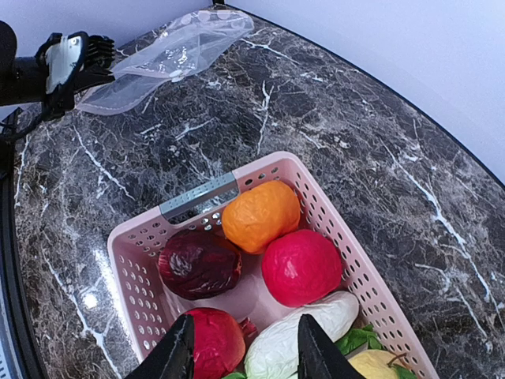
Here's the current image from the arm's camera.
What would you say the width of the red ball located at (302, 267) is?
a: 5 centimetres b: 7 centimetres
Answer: b
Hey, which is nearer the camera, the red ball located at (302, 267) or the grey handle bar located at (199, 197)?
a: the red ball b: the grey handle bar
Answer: a
